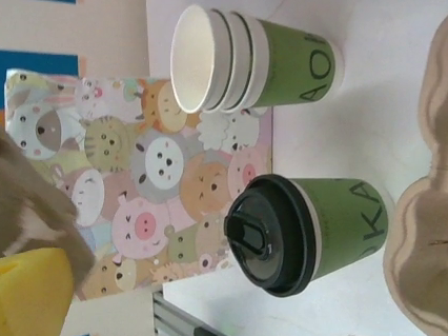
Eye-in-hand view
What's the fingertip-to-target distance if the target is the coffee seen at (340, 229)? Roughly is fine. It's 213 mm.
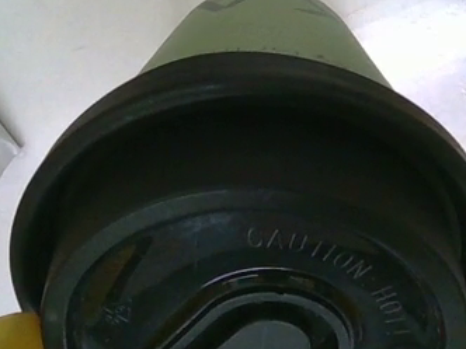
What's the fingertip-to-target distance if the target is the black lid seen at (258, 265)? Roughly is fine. It's 22 mm.
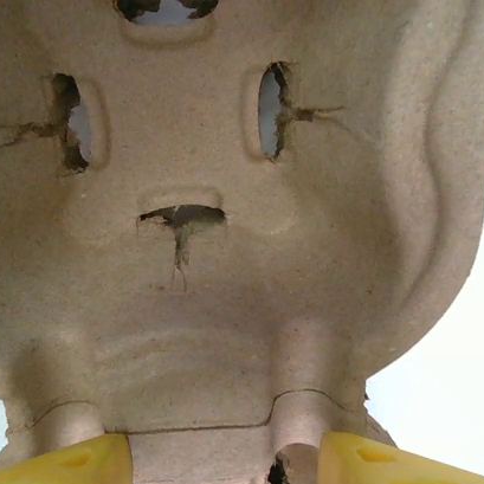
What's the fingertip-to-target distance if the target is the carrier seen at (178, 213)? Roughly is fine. It's 58 mm.
